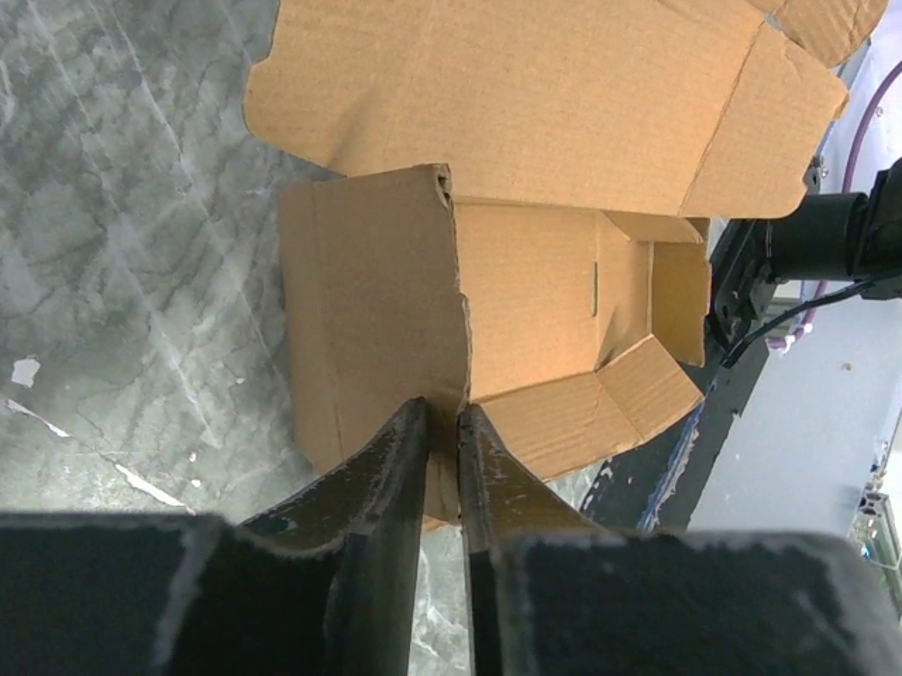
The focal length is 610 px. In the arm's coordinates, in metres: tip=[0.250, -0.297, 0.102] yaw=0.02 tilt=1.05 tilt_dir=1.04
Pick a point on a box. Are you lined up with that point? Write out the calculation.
Box: at (501, 306)
Where the gripper would land if lowered vertically: (333, 389)
Offset right in the image ≈ 0.109 m
Offset up in the image ≈ 0.027 m
Image right, in the arm's axes = (cos(yaw), sin(yaw)) = (cos(0.02), sin(0.02)) = (1.000, 0.020)
Image up, in the arm's axes = (-sin(yaw), cos(yaw)) = (-0.020, 1.000)
Move = offset right * image right + offset up * image up = 0.109 * (1.000, 0.020) + 0.027 * (-0.020, 1.000) = (0.108, 0.029) m
Target = tip + move = (0.250, -0.297) + (0.108, 0.029) = (0.358, -0.268) m
Length of the move = sqrt(0.108^2 + 0.029^2) = 0.112 m
Lined up (within 0.02 m)? 0.112 >= 0.02, so no
